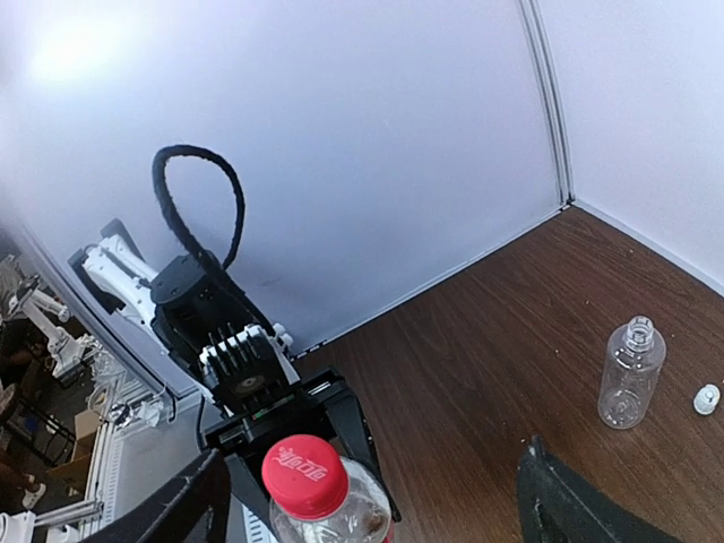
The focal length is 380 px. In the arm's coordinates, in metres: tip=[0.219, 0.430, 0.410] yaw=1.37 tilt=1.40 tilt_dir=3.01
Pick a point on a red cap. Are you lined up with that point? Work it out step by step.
Red cap: pixel (303, 476)
Going straight down, the gripper lands: below the image
Error right in the image ≈ -0.035 m
Error up in the image ≈ 0.013 m
Image right, in the arm's axes = (cos(yaw), sin(yaw)) = (cos(1.37), sin(1.37)) = (0.199, 0.980)
Image up, in the arm's axes = (-sin(yaw), cos(yaw)) = (-0.980, 0.199)
Move = error right · image right + error up · image up = -0.035 · (0.199, 0.980) + 0.013 · (-0.980, 0.199) = (-0.020, -0.032) m
Goal = tip + move = (0.219, 0.430) + (-0.020, -0.032) = (0.199, 0.398) m
Distance to move = √((-0.020)² + (-0.032)²) = 0.038 m
Lined up (within 0.02 m)? 0.038 ≥ 0.02, so no
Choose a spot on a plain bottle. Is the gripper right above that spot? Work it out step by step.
Plain bottle: pixel (630, 375)
Going straight down, the gripper lands: below the image
Error right in the image ≈ 0.184 m
Error up in the image ≈ 0.158 m
Image right, in the arm's axes = (cos(yaw), sin(yaw)) = (cos(1.37), sin(1.37)) = (0.199, 0.980)
Image up, in the arm's axes = (-sin(yaw), cos(yaw)) = (-0.980, 0.199)
Move = error right · image right + error up · image up = 0.184 · (0.199, 0.980) + 0.158 · (-0.980, 0.199) = (-0.118, 0.212) m
Goal = tip + move = (0.219, 0.430) + (-0.118, 0.212) = (0.101, 0.642) m
Distance to move = √((-0.118)² + 0.212²) = 0.243 m
Lined up (within 0.02 m)? 0.243 ≥ 0.02, so no
